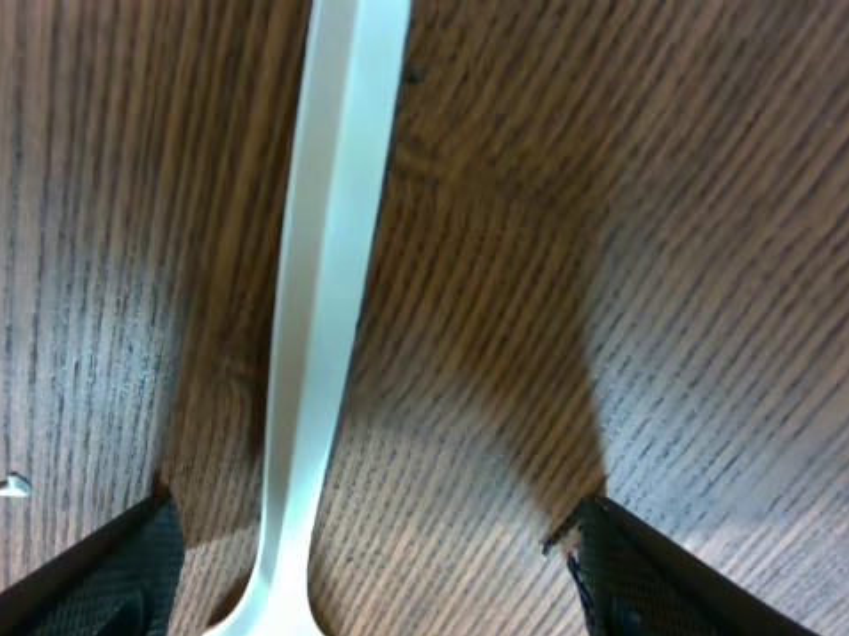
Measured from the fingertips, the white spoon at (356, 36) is 7.3cm away.
